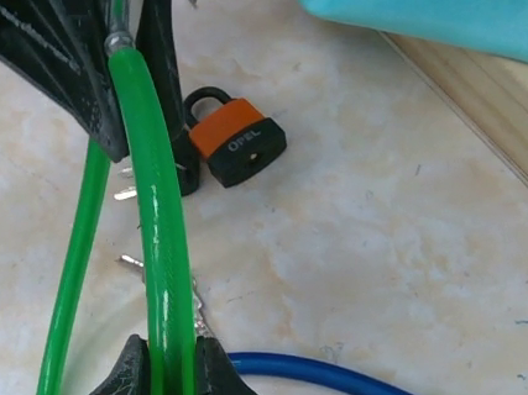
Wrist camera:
What width must the gripper clear to close on the orange OPEL padlock?
Answer:
4 cm
Let me know the depth of the orange OPEL padlock.
Answer:
31 cm
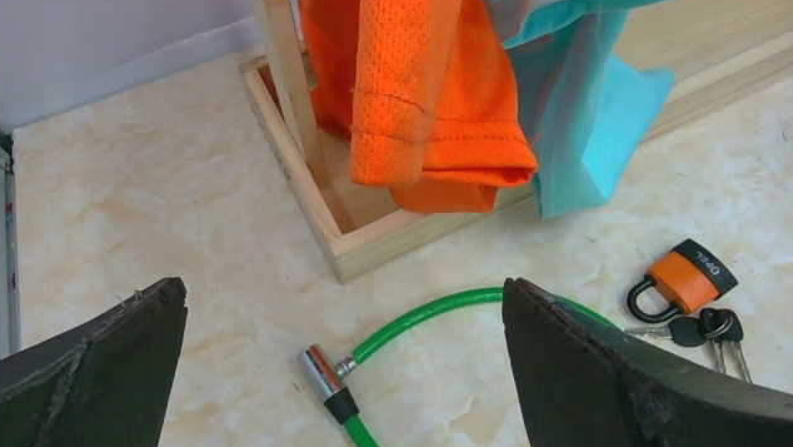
Let me know the depth of the black key seen at column 686, row 334.
Answer:
39 cm
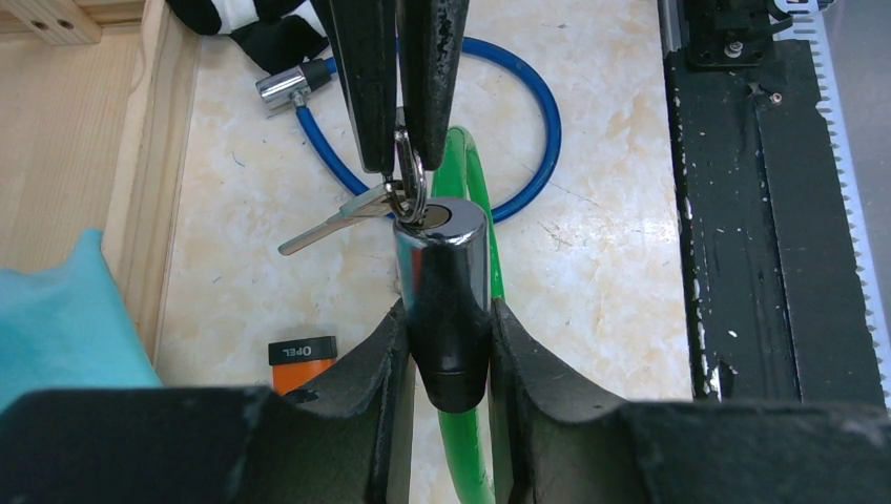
Let me know the depth of the cylinder seen at column 440, row 244.
Answer:
9 cm
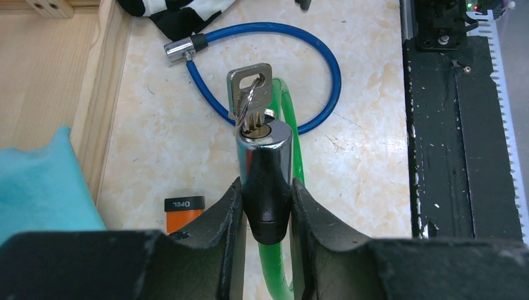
Let me know the depth of the cylinder seen at column 263, row 152.
Answer:
9 cm
